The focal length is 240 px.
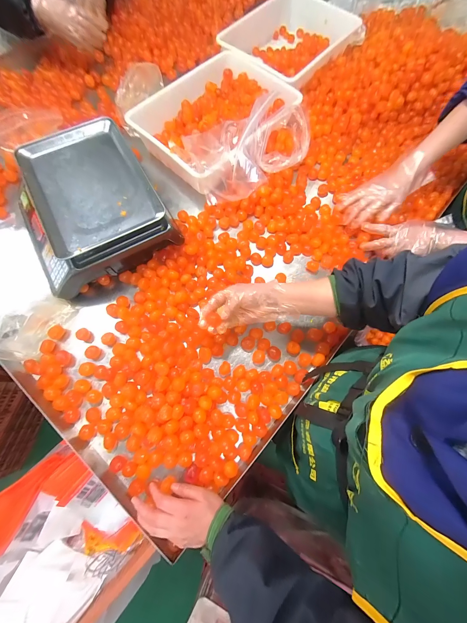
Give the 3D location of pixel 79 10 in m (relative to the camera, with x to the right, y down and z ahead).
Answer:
(-0.414, -0.806, 0.647)

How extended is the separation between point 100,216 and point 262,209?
0.400 metres

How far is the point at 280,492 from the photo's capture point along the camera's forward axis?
951 mm

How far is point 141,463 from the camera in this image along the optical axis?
18.59 inches

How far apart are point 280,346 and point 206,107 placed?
699mm

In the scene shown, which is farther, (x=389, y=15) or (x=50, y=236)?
(x=389, y=15)

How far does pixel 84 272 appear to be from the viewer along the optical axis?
51.4cm

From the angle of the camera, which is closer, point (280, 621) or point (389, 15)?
point (280, 621)

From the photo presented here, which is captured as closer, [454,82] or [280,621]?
[280,621]

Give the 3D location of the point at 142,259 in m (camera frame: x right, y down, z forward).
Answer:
(-0.221, -0.127, 0.584)

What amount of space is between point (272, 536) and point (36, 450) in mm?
1482

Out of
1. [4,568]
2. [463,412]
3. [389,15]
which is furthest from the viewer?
[389,15]

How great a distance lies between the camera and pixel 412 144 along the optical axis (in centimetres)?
72.7

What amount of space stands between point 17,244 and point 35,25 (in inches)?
24.57

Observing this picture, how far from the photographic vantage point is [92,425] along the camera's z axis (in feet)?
1.629

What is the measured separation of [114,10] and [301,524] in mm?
1746

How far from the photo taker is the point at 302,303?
1.461 feet

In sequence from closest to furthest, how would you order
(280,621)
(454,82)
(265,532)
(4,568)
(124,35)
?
(280,621) < (265,532) < (4,568) < (454,82) < (124,35)

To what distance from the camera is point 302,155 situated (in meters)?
0.649

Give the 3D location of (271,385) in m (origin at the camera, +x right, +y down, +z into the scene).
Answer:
(0.083, 0.160, 0.524)

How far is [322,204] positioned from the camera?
67.9 cm

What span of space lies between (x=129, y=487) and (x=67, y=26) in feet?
3.842

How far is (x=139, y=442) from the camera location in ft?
1.588
